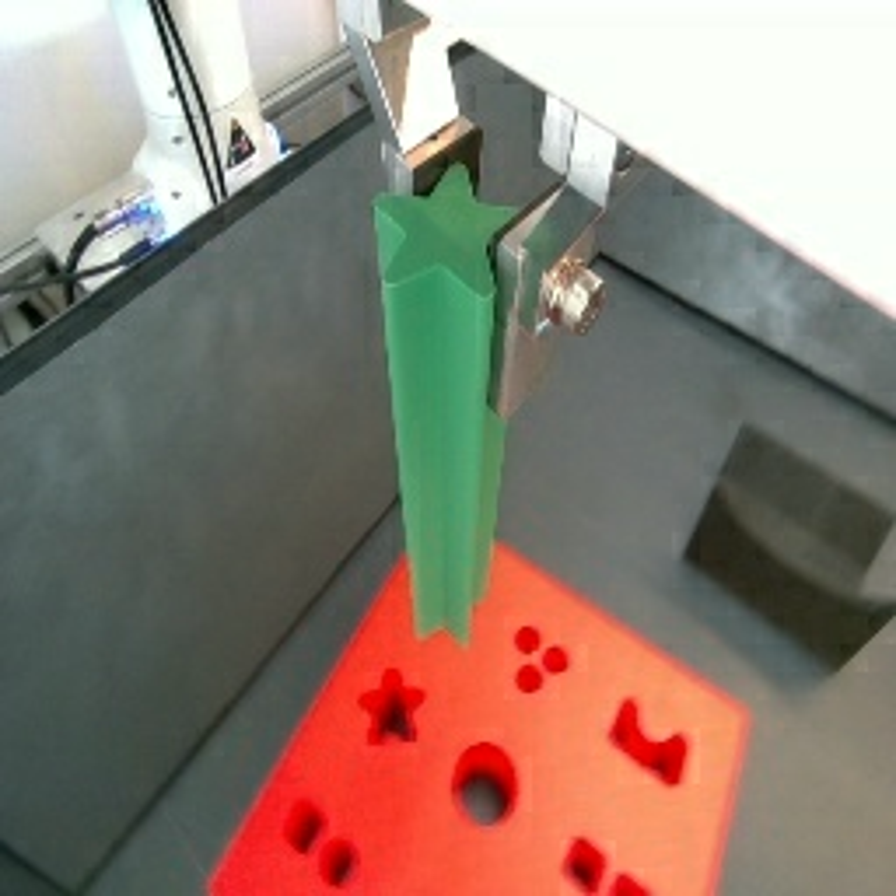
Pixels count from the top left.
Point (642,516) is 0.000 m above the table.
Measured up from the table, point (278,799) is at 0.050 m.
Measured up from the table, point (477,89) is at 0.146 m.
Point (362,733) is 0.050 m above the table.
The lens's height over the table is 0.389 m.
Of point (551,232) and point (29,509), point (29,509) is lower.
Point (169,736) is 0.018 m above the table.
